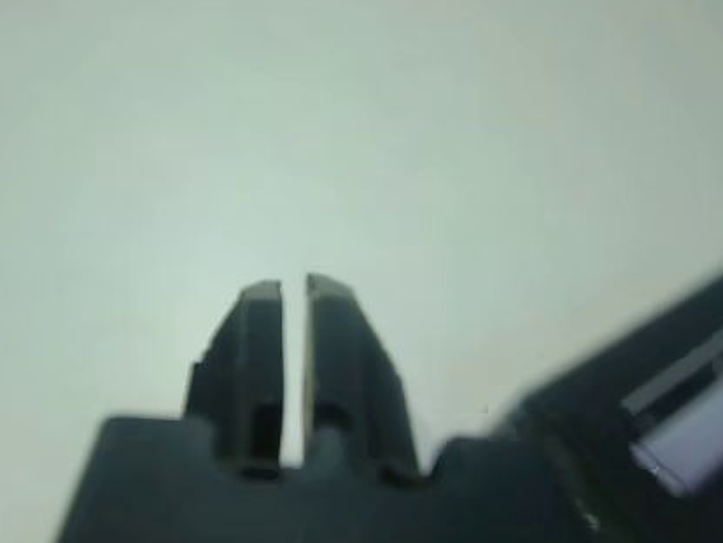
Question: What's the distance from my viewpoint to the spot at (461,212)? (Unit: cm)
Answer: In this image, the depth of the spot at (461,212) is roughly 22.1 centimetres.

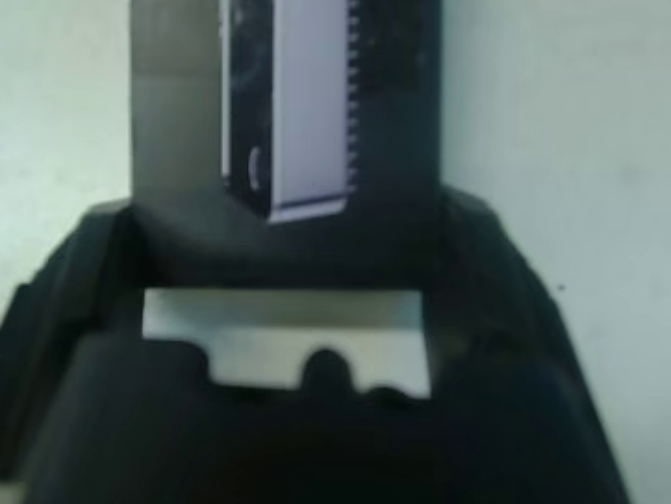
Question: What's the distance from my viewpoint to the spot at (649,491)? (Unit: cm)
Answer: In this image, the depth of the spot at (649,491) is roughly 12.0 centimetres.

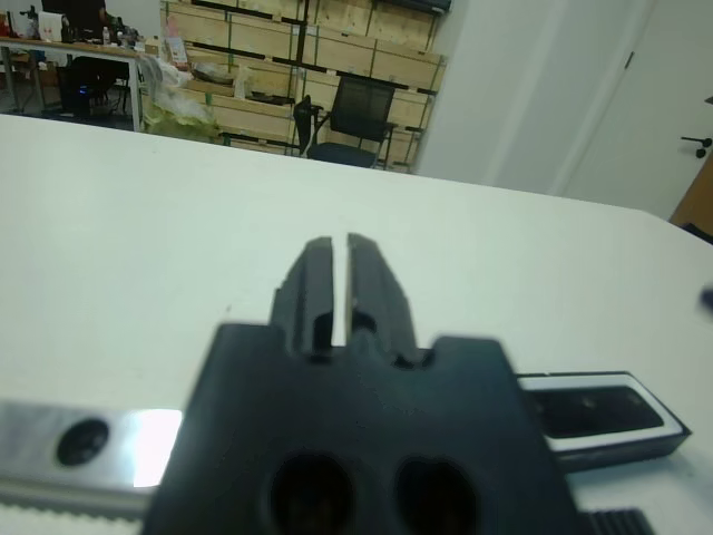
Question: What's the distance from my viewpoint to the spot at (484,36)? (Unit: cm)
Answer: In this image, the depth of the spot at (484,36) is roughly 225.3 centimetres.

